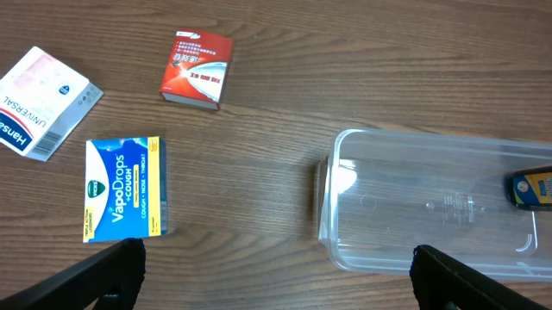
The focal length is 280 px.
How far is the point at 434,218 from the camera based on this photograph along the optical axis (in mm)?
361

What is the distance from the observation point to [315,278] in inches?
13.13

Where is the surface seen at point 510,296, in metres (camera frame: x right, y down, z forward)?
(0.051, 0.031, 0.061)

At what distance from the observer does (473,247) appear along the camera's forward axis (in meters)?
0.358

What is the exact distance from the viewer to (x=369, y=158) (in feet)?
1.197

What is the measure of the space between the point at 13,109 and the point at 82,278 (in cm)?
34.7

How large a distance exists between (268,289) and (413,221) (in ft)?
0.659

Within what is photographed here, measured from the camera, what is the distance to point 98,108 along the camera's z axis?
34.8 cm

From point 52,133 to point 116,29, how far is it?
6.30 inches

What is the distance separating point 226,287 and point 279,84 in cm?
26.1

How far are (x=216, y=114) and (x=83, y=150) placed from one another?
6.49 inches

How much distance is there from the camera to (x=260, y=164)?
0.354 metres

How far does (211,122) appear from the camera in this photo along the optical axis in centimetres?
35.8

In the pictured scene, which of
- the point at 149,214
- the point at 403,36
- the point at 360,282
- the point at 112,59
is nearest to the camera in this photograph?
the point at 149,214

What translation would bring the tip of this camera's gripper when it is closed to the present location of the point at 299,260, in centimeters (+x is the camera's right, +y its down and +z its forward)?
(2.8, 9.2, 24.0)

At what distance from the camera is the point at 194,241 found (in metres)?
0.328

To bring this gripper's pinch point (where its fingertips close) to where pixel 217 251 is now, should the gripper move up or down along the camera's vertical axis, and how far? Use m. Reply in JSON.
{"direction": "down", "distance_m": 0.078}

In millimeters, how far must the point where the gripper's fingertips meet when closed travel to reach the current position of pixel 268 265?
255

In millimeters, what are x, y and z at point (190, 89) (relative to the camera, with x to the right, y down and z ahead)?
(-103, -79, 331)

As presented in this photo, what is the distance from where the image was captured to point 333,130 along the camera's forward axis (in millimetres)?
372

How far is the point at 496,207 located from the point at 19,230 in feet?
1.930

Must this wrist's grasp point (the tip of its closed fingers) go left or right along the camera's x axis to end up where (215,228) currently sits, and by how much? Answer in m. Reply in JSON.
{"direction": "left", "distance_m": 0.073}

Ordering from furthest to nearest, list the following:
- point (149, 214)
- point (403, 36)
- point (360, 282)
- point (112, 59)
point (403, 36)
point (112, 59)
point (360, 282)
point (149, 214)

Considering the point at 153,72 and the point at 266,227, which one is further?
the point at 153,72

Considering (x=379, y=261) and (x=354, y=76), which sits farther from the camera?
(x=354, y=76)

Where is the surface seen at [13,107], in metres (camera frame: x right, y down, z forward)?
(-0.288, -0.053, 0.303)

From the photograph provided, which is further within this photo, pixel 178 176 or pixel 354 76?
pixel 354 76
